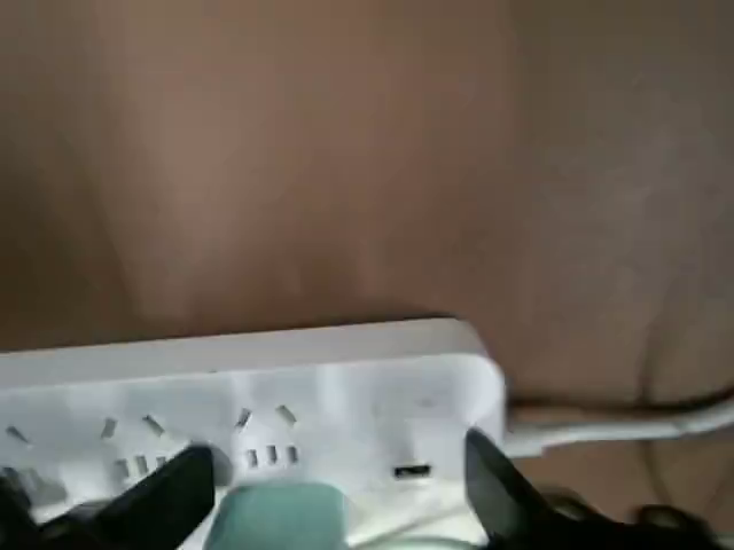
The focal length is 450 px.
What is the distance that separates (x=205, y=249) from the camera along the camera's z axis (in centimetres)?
14.6

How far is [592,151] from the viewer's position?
0.143m

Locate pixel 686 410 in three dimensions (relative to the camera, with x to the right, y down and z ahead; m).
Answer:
(0.126, 0.053, 0.175)

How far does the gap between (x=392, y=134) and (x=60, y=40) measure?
0.099m

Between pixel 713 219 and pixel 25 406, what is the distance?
0.229 metres

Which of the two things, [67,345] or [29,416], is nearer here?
[29,416]

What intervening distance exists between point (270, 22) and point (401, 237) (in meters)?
0.075

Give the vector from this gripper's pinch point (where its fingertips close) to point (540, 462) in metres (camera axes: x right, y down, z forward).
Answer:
(0.079, 0.021, 0.024)

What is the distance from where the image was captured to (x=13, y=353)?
151 millimetres

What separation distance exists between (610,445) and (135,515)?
172 mm

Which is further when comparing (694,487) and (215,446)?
(694,487)

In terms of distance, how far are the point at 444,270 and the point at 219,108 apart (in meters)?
0.088

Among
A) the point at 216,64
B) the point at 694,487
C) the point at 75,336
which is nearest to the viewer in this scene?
the point at 216,64

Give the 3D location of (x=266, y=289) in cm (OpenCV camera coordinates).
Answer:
(-3.5, 0.4, 15.1)

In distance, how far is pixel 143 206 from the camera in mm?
140

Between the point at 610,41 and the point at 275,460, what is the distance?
0.165m

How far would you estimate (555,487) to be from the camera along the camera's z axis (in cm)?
18.4

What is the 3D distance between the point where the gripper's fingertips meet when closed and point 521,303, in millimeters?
77

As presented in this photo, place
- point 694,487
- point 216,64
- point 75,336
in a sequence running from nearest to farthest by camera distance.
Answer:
point 216,64, point 75,336, point 694,487

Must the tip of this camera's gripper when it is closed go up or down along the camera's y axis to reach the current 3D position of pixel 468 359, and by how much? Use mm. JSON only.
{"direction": "up", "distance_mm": 30}

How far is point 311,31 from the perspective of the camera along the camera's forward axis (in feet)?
0.420

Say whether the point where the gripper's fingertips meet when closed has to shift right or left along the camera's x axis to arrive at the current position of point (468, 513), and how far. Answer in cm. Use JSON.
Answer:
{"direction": "right", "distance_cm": 4.2}

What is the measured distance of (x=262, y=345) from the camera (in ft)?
0.472

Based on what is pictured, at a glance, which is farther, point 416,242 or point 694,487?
point 694,487

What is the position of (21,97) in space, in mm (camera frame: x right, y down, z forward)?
(-102, -52, 129)

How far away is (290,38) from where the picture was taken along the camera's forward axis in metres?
0.128

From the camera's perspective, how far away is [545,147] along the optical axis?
0.142 metres
